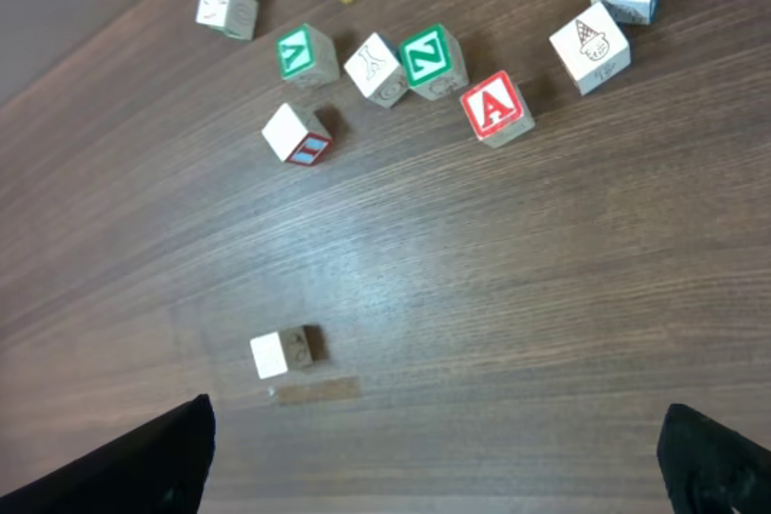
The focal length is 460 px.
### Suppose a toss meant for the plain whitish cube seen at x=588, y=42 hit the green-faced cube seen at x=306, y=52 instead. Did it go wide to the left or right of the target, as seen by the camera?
left

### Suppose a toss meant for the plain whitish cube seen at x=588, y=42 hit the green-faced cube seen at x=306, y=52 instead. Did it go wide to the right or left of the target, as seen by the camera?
left

